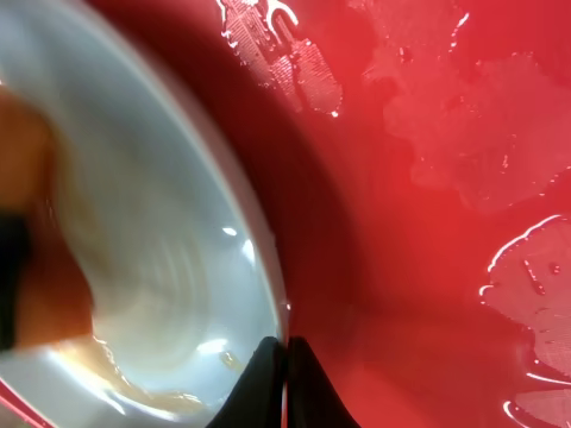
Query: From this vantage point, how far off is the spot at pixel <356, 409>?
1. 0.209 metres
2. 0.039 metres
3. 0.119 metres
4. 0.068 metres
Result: 3
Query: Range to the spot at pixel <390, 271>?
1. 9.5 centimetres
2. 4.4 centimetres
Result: 1
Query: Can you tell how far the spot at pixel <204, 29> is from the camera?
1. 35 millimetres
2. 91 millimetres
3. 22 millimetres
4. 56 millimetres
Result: 2
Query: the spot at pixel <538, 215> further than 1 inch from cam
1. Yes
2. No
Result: 1
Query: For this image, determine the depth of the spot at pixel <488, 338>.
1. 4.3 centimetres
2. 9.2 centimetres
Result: 2
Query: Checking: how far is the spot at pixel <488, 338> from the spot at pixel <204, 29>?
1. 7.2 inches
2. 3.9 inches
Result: 2
